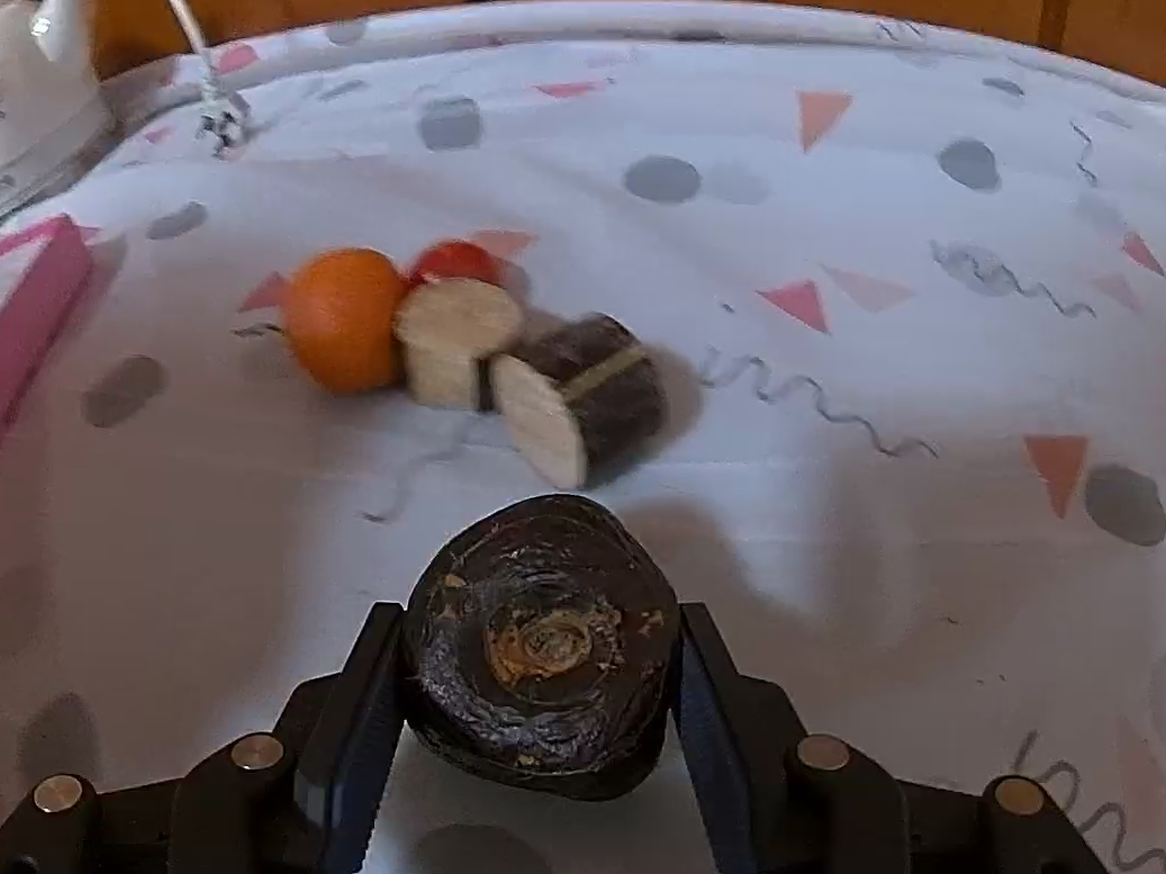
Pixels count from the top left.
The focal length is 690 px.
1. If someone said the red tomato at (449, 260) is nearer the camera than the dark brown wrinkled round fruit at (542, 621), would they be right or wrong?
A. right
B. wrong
B
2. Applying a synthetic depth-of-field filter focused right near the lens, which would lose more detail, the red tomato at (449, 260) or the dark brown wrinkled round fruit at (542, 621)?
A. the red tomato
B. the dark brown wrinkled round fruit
A
